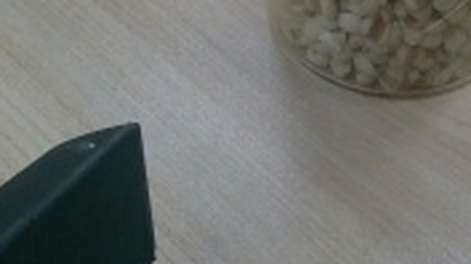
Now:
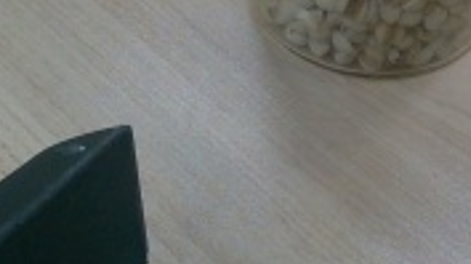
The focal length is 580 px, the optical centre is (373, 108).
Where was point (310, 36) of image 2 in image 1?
[332, 57]
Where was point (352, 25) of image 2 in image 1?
[374, 47]
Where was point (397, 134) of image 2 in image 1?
[418, 153]
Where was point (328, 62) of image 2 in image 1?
[350, 83]
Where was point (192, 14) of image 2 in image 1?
[216, 35]
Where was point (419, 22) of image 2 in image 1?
[439, 44]
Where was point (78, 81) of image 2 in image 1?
[106, 101]
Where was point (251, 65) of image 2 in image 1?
[274, 85]
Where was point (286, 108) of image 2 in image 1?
[308, 127]
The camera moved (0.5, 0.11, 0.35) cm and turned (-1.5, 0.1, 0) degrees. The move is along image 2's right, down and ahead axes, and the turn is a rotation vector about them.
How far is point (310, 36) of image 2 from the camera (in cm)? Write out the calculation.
Same point in image 1: (332, 57)
Lens distortion: small
Without the rotation = (332, 57) rotated by (1.5, -0.1, 0) degrees = (331, 42)
Disparity in x = 331 - 310 = 21 px
Pixels from centre = 331 - 373 = -42 px
Depth = (focal length · move right - pixels from centre · move ahead) / disparity = (580 · 0.5 - (-42) · 0.35) / 21 = (290 - (-14.7)) / 21 = 304.7 / 21 = 14.5 cm
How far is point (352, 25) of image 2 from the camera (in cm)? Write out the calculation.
Same point in image 1: (374, 47)
Lens distortion: small
Without the rotation = (374, 47) rotated by (1.5, -0.1, 0) degrees = (373, 32)
Disparity in x = 373 - 352 = 21 px
Pixels from centre = 373 - 373 = 0 px
Depth = (focal length · move right - pixels from centre · move ahead) / disparity = (580 · 0.5 - 0 · 0.35) / 21 = (290 - 0) / 21 = 290 / 21 = 13.8 cm
